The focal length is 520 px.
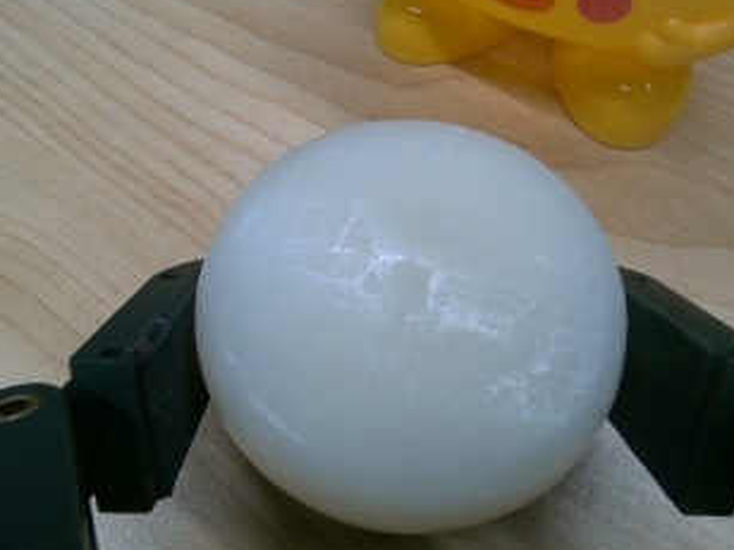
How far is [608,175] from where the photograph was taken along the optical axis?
0.133 metres

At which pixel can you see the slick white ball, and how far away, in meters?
(410, 321), 0.068 meters

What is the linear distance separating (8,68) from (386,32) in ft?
0.372

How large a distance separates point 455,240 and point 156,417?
0.047 meters

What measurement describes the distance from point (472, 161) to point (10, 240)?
4.40 inches

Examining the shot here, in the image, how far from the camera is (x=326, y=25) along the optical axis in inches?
6.29

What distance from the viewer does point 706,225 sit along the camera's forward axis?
4.96 inches

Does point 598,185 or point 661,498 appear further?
point 598,185

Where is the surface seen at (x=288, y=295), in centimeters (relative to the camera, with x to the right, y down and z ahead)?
(-1.1, 0.3, 7.1)

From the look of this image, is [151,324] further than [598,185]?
No

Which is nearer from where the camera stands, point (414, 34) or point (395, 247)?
point (395, 247)

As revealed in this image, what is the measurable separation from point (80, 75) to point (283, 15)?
0.064m

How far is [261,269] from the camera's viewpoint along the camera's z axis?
7.3 centimetres

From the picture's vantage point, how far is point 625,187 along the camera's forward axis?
13.1cm

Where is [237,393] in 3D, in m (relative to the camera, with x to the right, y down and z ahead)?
(-0.017, 0.016, 0.069)

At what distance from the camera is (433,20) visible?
0.470 feet

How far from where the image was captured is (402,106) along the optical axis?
14.4 cm

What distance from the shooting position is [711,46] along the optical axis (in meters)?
0.104
